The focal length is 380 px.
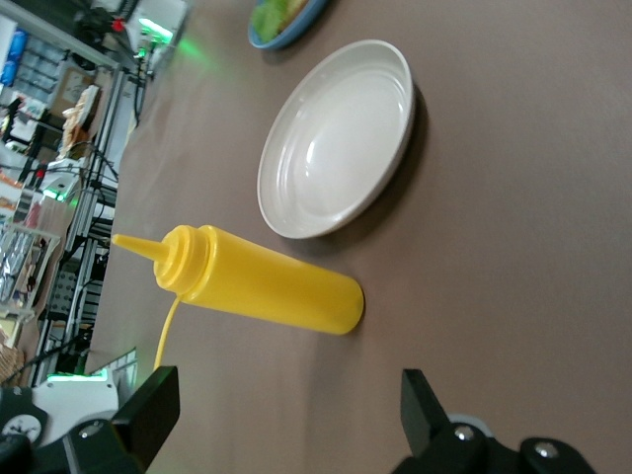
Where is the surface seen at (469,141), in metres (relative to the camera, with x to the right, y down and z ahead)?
(0.108, -0.069, 0.272)

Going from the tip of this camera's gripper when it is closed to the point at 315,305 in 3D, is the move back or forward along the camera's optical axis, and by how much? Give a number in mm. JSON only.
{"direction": "forward", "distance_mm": 93}

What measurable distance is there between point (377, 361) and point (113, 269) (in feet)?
2.419

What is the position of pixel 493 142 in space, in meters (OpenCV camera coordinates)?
(0.119, -0.065, 0.258)

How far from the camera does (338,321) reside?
0.276 m

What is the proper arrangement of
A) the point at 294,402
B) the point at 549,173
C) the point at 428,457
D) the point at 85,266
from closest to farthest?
the point at 428,457, the point at 549,173, the point at 294,402, the point at 85,266

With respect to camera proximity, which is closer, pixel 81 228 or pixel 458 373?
pixel 458 373

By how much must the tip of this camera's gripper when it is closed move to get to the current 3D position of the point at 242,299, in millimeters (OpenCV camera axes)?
(-34, -24, 59)

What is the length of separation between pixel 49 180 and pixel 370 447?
5.961 ft

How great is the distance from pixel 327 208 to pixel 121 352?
49.3 cm

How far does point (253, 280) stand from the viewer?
0.222 metres

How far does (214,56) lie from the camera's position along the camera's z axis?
0.757 meters

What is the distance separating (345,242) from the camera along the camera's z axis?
33.1cm

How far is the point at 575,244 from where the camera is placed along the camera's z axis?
205 millimetres

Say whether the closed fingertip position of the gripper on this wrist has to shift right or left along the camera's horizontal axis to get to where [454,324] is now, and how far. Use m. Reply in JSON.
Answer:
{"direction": "right", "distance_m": 0.096}

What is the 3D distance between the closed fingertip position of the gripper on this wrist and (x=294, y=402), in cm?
17.3

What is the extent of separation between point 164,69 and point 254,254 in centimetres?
101.0

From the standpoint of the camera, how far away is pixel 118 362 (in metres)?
0.637

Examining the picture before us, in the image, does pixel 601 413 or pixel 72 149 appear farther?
pixel 72 149

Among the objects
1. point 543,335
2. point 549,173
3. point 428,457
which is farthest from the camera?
point 549,173

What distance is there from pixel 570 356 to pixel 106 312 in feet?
2.643

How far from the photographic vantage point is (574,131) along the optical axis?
0.222 meters

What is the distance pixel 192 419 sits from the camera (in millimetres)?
425

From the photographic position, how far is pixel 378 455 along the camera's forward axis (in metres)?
0.250

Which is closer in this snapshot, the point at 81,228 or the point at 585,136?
the point at 585,136

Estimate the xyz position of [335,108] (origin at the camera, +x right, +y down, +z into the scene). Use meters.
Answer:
(0.017, -0.134, 0.392)

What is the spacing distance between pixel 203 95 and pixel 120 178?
1.443ft
